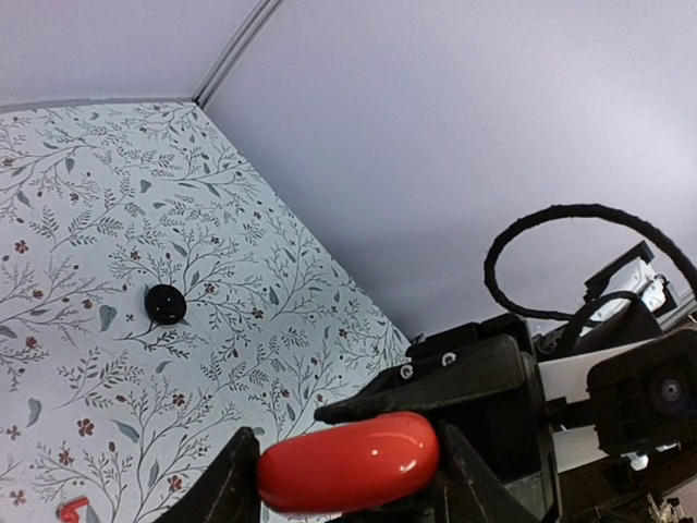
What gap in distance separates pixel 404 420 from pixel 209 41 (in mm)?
784

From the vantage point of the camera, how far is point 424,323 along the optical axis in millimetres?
760

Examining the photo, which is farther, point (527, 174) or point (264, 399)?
point (527, 174)

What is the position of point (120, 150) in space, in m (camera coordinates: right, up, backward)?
(-0.342, 0.161, -0.479)

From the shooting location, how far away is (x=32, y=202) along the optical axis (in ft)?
1.064

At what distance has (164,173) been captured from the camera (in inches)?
20.70

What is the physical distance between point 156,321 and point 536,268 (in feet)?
2.078

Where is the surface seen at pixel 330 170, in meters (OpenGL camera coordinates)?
(-0.029, 0.173, -0.732)

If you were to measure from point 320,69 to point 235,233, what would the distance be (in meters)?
0.374

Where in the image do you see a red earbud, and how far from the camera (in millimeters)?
[72,508], 194 millimeters

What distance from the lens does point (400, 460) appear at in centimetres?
7.2

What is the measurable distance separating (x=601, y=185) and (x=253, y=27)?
0.761 meters

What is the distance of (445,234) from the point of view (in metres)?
0.690

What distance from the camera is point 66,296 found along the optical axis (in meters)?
0.306

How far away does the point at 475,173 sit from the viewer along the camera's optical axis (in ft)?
2.088

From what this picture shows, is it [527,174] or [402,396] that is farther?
[527,174]

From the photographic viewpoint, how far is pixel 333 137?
2.326 feet

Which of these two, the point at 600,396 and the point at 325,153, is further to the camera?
the point at 325,153
